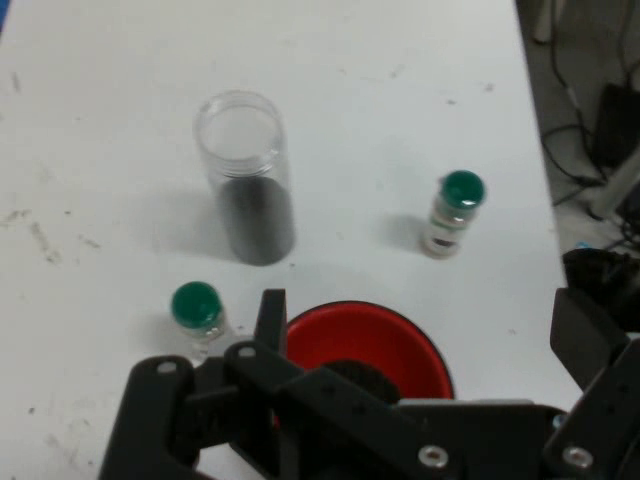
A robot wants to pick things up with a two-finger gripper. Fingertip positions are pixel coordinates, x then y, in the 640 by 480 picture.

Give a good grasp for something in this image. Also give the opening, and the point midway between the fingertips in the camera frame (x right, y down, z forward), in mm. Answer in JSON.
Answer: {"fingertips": [[188, 163], [299, 141]], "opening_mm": 83, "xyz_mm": [-57, -65, 449]}

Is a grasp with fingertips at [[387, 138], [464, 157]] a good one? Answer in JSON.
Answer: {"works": false, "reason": "misses"}

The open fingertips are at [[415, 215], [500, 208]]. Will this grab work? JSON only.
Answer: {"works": true}

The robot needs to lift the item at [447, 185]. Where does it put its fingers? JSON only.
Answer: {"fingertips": [[423, 194], [490, 219]]}

